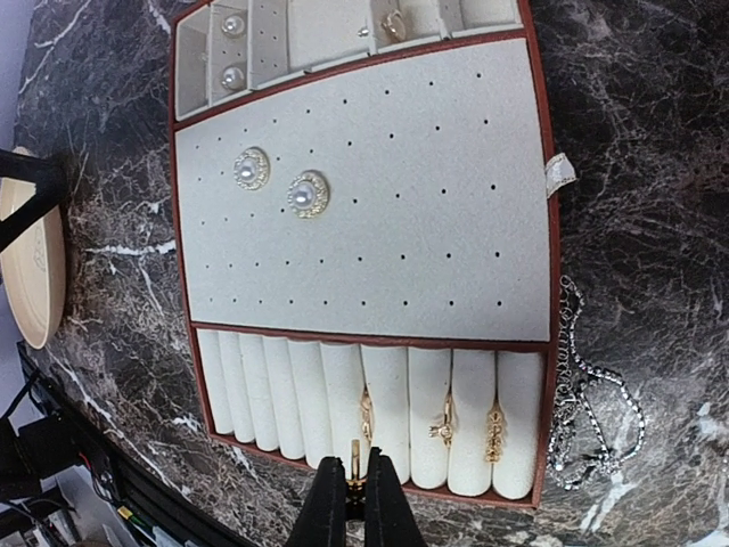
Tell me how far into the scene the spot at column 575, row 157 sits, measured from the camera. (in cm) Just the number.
10.9
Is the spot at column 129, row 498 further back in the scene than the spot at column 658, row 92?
yes
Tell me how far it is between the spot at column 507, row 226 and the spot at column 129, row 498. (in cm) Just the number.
42.2
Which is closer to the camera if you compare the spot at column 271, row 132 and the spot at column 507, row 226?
spot at column 507, row 226
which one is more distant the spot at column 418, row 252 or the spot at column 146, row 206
spot at column 146, row 206
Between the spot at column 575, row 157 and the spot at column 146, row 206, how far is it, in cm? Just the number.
22.0
